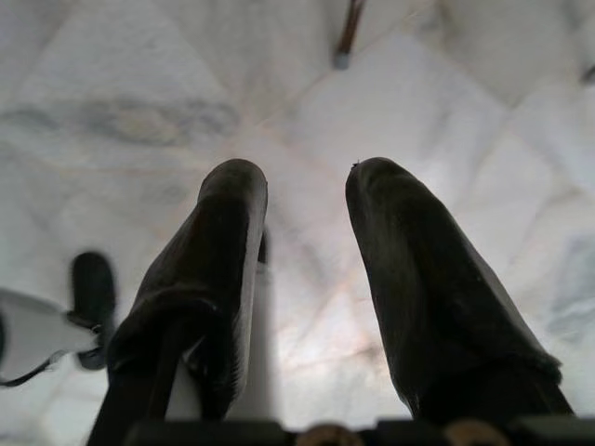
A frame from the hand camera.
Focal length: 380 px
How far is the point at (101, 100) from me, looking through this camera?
Maybe 59.5 centimetres.
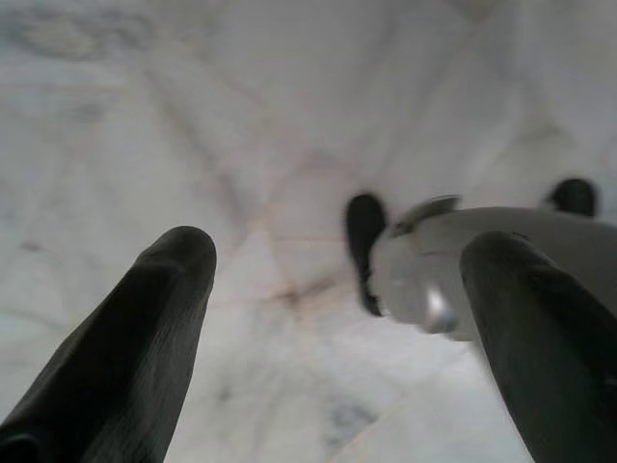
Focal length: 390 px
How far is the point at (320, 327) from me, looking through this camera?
Maybe 62.6 centimetres.
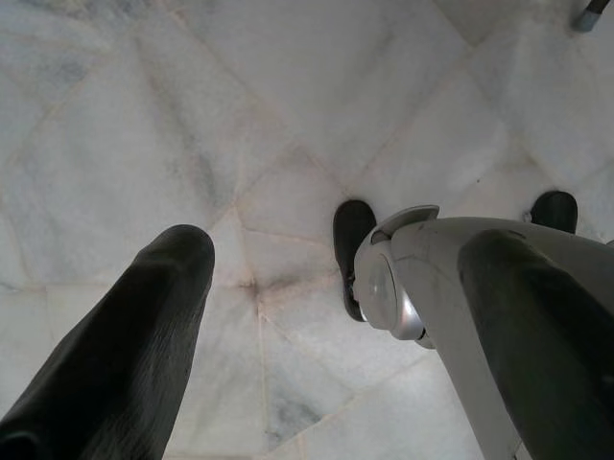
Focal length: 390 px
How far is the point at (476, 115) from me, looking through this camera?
Maybe 57.5 centimetres.
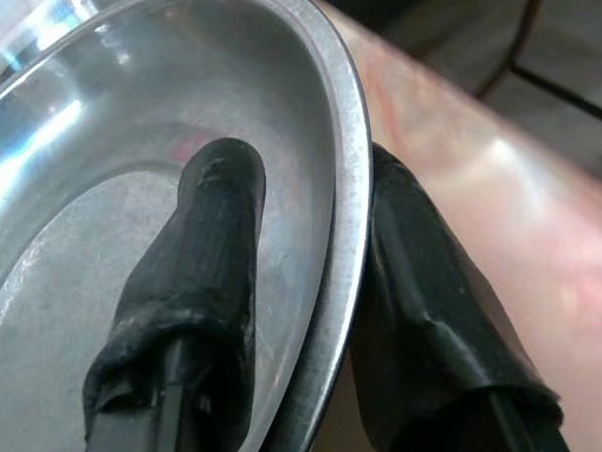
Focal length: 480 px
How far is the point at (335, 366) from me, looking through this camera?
Maybe 6.2 centimetres.
